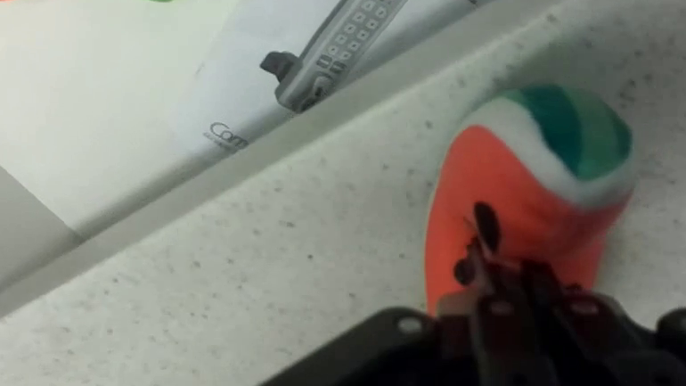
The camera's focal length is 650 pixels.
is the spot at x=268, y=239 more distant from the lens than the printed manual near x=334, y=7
Nope
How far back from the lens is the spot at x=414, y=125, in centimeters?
Approximately 18.6 cm
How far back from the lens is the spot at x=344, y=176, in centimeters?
Approximately 20.0 cm
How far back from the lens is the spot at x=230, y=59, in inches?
Approximately 14.0 in
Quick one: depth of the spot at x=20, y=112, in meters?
Approximately 0.402 m
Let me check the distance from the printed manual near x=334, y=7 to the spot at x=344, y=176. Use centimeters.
Approximately 16.0 cm
